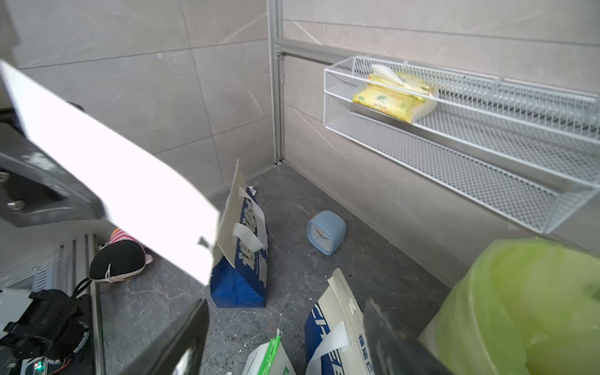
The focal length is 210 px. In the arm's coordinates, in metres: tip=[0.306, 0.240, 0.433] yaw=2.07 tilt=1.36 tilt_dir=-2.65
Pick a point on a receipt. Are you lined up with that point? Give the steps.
Receipt: at (113, 168)
Going straight down, the gripper lands: below the picture
Error right in the picture ≈ -0.090 m
Error up in the picture ≈ 0.044 m
Picture right, in the arm's axes = (cos(yaw), sin(yaw)) = (cos(2.07), sin(2.07)) = (-0.479, 0.878)
Picture up, in the arm's axes = (-sin(yaw), cos(yaw)) = (-0.878, -0.479)
Move = error right × picture right + error up × picture up = -0.090 × (-0.479, 0.878) + 0.044 × (-0.878, -0.479) = (0.004, -0.100) m
Goal = tip + move = (0.306, 0.240) + (0.004, -0.100) = (0.310, 0.140) m
Length of the move = √(0.004² + (-0.100)²) = 0.100 m
Lined up (within 0.02 m)? 0.100 ≥ 0.02, so no
